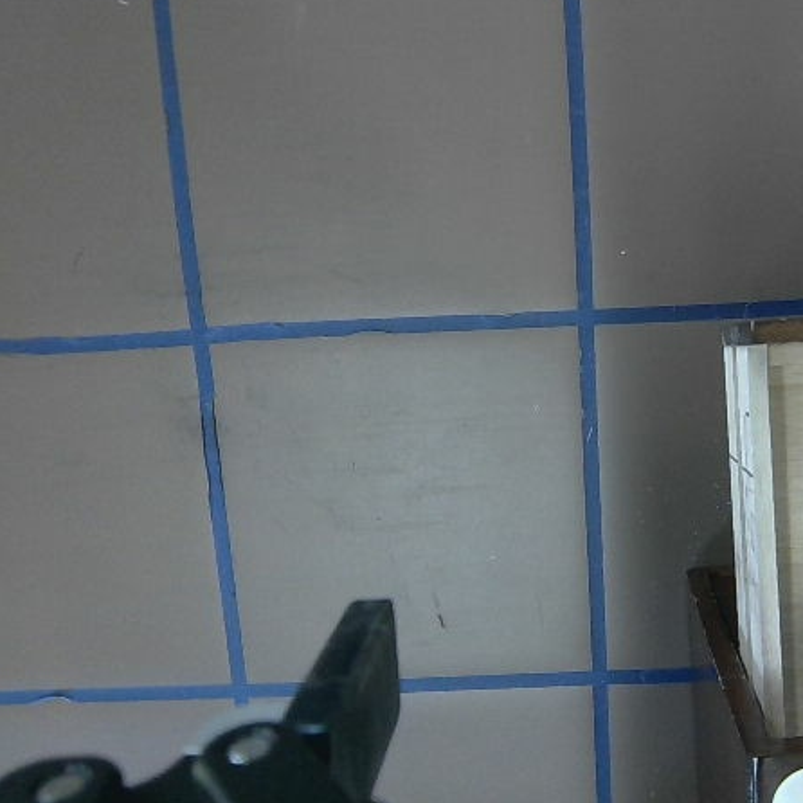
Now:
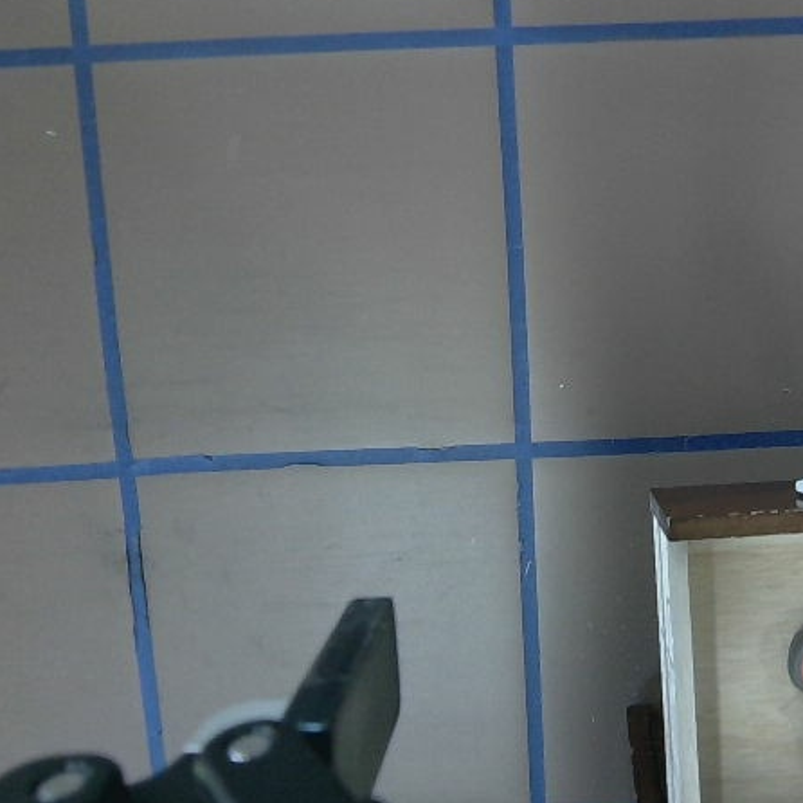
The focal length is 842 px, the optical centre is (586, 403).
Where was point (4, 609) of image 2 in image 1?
[83, 475]
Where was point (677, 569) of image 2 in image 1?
[757, 380]
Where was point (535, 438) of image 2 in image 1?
[597, 305]
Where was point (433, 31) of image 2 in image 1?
out of view
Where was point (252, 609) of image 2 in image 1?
[323, 475]
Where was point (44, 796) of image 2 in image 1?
on the gripper
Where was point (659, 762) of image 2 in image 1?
[724, 609]
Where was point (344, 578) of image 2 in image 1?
[412, 444]
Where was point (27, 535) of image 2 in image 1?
[105, 403]
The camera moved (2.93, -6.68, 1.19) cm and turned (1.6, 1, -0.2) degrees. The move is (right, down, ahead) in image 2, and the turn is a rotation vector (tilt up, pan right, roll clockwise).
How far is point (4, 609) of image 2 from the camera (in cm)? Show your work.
Match in image 1: (83, 475)
Lens distortion: small
With the camera's turn undone = (83, 475) rotated by (-1.6, -1, 0.2) degrees = (61, 498)
Disparity in y = 498 - 609 = -111 px
Pixels from centre = 498 - 403 = 95 px
Depth = (focal length × move down - pixels from centre × move ahead) / disparity = (842 × (-6.68) - 95 × 1.19) / (-111) = (-5624.56 - 113.05) / (-111) = -5737.61 / (-111) = 51.7 cm
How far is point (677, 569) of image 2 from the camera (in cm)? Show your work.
Match in image 1: (757, 380)
Lens distortion: small
With the camera's turn undone = (757, 380) rotated by (-1.6, -1, 0.2) degrees = (742, 404)
Disparity in y = 404 - 569 = -165 px
Pixels from centre = 404 - 403 = 1 px
Depth = (focal length × move down - pixels from centre × move ahead) / disparity = (842 × (-6.68) - 1 × 1.19) / (-165) = (-5624.56 - 1.19) / (-165) = -5625.75 / (-165) = 34.1 cm
